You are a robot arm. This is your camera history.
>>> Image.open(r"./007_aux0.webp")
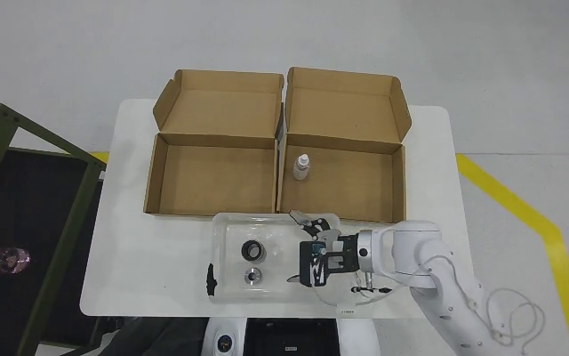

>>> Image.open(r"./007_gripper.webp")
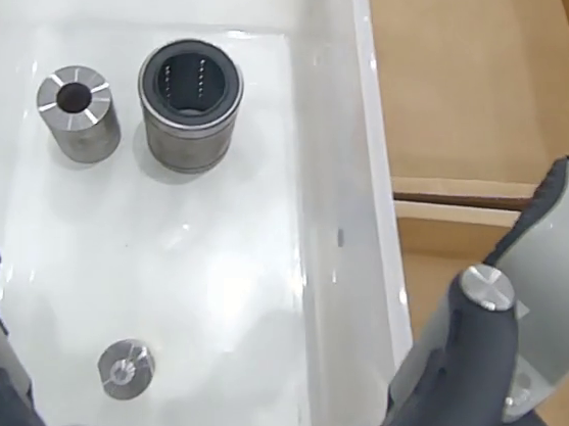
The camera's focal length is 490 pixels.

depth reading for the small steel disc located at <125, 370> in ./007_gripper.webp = 8 inches
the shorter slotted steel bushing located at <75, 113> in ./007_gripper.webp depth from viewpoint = 10 inches
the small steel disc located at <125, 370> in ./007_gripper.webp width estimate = 1 inch
